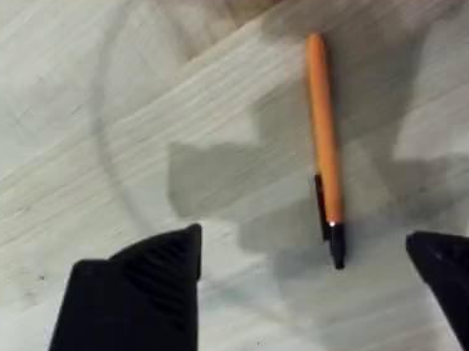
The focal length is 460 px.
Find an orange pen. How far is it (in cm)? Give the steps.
Pixel: (321, 135)
Endpoints: (313, 34), (336, 268)
Apparent span = sqrt((336 - 313)^2 + (268 - 34)^2) = 235 px
Actual span: about 14.4 cm
Distance = focal length * actual span / apparent span = 460 * 14.4 / 235 = 28.2 cm
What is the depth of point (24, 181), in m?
0.319
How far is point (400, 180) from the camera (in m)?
0.283
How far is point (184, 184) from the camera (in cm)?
30.3
